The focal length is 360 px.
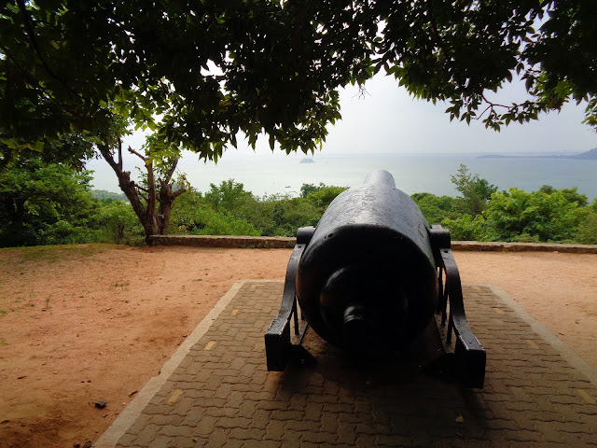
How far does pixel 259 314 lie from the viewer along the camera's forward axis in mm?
4629

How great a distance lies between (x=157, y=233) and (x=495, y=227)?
33.2 feet

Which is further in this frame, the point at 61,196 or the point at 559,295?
the point at 61,196

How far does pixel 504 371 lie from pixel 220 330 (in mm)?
2902

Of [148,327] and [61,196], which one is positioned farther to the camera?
[61,196]

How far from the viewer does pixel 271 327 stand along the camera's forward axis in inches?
122

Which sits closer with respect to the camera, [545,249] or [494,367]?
[494,367]

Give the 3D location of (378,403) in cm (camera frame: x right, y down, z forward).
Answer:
(62, 140, 282)

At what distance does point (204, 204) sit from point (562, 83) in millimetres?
13846

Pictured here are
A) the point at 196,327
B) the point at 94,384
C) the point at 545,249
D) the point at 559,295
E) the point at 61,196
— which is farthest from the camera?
the point at 61,196

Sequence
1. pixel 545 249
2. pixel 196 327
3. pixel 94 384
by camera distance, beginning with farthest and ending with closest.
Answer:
pixel 545 249, pixel 196 327, pixel 94 384

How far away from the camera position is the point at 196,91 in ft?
7.89

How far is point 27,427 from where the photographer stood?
8.97ft

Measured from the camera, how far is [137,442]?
2523 mm

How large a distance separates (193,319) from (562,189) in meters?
17.3

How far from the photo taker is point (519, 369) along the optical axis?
3.29 m

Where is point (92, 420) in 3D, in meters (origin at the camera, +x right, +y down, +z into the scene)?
(-1.63, 1.56, 2.87)

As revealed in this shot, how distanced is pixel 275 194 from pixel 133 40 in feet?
55.1

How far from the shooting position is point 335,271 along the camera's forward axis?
2.72 m

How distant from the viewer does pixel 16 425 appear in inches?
108

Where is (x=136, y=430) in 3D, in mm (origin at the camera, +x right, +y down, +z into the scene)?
(-1183, 1511, 2639)

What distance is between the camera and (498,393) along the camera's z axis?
9.65 feet

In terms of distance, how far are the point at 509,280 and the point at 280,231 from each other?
31.8 ft
